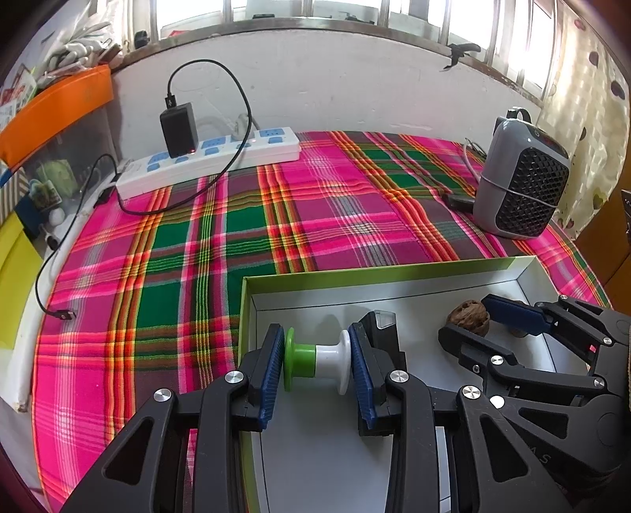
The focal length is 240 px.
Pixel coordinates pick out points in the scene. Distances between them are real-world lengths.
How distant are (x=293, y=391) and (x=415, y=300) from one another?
102 mm

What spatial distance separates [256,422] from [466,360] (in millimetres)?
107

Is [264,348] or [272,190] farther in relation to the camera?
[272,190]

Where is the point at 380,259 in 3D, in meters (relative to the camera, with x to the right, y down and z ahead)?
(0.051, -0.007, 0.186)

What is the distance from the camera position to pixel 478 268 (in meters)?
0.15

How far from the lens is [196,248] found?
0.617 feet

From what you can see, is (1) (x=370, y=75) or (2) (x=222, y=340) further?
(1) (x=370, y=75)

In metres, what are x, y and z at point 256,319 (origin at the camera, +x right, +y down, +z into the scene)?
(-0.037, 0.032, 0.148)

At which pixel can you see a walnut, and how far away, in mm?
(467,317), 127 mm

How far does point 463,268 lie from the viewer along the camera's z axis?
0.15 metres

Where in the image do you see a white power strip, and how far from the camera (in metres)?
[209, 162], 0.256 metres

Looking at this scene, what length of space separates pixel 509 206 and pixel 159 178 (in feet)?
1.30

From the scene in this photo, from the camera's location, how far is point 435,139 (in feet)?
1.36

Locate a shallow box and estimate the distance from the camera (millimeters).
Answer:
[378,273], 138 millimeters

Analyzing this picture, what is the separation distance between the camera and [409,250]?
194 millimetres

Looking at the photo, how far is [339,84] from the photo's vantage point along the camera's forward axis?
34.7 centimetres

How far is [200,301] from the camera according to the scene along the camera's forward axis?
155 millimetres

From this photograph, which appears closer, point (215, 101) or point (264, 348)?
point (264, 348)

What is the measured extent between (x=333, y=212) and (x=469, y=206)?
0.16 m

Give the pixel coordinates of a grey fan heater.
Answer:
(521, 182)

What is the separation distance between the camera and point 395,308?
15.7 cm
